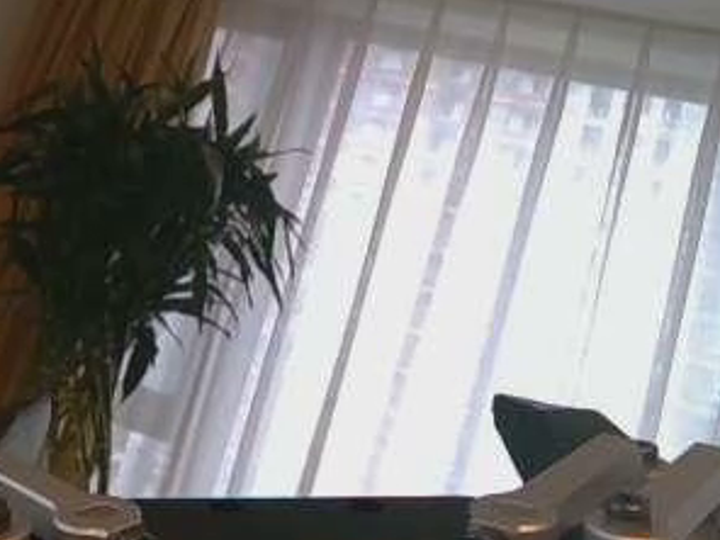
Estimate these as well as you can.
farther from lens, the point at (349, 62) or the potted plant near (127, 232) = point at (349, 62)
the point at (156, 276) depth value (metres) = 1.94
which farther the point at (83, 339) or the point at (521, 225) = point at (521, 225)
